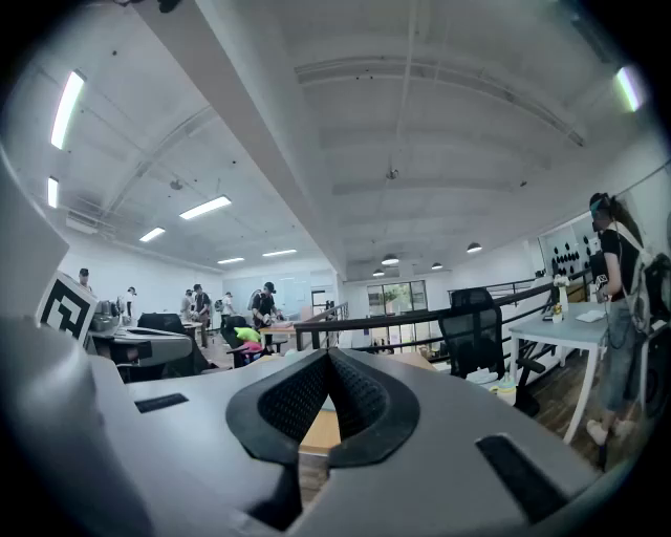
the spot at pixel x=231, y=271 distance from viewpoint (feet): 20.4
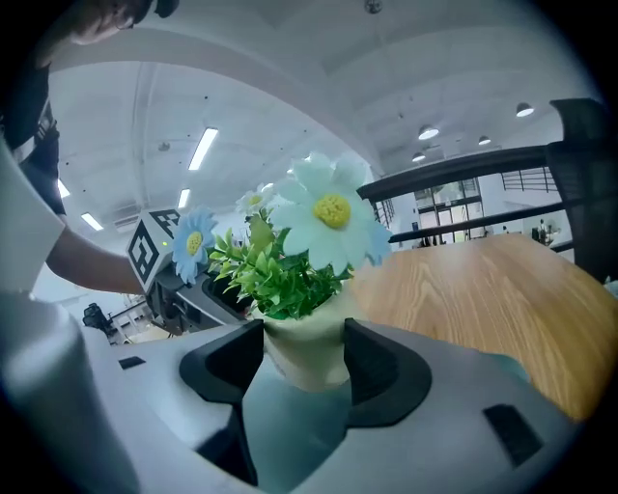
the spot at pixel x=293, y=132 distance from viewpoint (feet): 11.6
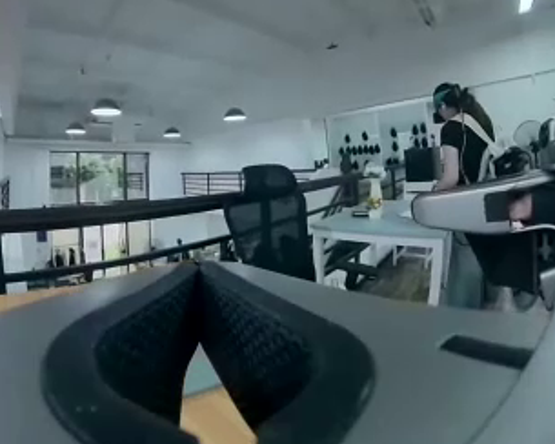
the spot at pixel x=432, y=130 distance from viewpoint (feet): 20.6
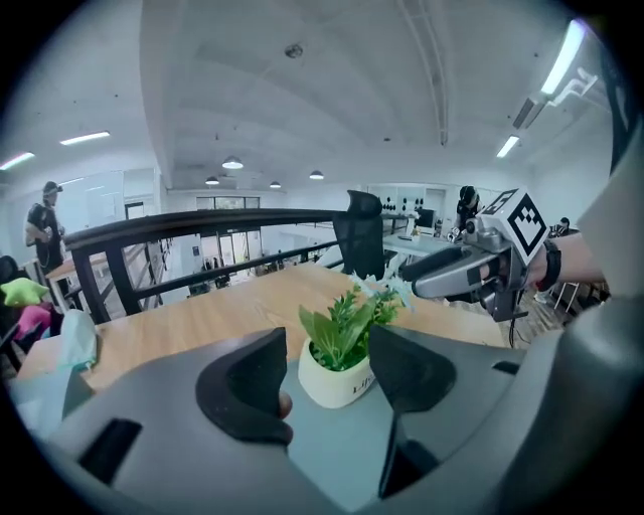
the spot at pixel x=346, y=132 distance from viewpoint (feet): 12.8
